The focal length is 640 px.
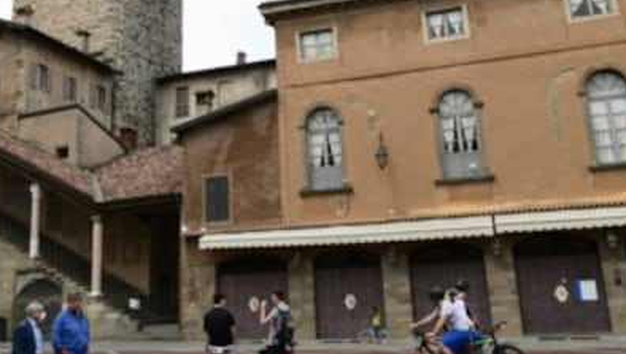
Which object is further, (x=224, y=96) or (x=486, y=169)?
(x=224, y=96)

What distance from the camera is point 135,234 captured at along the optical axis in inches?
947

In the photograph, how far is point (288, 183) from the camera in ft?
62.6

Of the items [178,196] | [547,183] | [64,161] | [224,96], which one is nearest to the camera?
[547,183]

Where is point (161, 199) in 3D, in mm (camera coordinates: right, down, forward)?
(-5158, 744, 21305)

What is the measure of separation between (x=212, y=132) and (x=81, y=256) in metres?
7.80

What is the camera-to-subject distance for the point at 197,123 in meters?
20.1

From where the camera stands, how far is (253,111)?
20.1 m

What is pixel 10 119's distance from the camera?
28.1 m

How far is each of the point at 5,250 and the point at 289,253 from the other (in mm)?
10260

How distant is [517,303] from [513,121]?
500cm

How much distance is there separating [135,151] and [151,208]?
253 inches

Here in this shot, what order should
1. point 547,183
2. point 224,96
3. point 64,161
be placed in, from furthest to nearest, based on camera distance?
point 224,96 > point 64,161 > point 547,183

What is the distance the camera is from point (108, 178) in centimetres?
2476

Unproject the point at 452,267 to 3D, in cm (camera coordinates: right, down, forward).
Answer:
(385, 252, 1789)

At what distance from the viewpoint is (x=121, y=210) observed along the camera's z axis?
22173mm

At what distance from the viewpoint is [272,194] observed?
19.3 meters

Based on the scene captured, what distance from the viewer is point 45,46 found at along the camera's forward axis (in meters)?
29.9

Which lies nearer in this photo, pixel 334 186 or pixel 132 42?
pixel 334 186

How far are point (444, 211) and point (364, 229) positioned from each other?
226 cm

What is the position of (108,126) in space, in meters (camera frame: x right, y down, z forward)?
(-10.88, -2.71, 33.31)

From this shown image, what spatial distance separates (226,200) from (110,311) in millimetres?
5317

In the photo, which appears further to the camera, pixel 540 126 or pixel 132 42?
pixel 132 42
